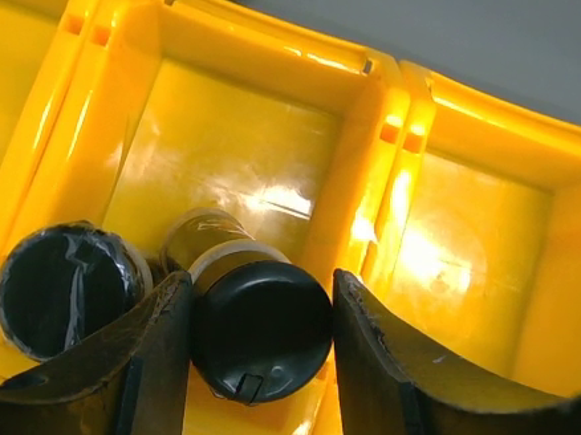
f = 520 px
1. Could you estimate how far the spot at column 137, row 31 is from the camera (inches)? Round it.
approximately 8 in
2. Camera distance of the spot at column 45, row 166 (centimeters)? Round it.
approximately 17 cm
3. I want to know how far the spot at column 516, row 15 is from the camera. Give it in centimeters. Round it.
approximately 30 cm
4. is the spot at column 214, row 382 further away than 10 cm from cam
yes
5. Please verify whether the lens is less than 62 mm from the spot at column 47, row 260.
no
